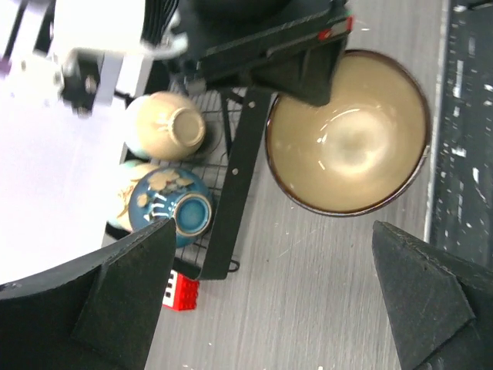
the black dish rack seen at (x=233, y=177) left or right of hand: left
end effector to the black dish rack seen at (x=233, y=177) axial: 21.6 centimeters
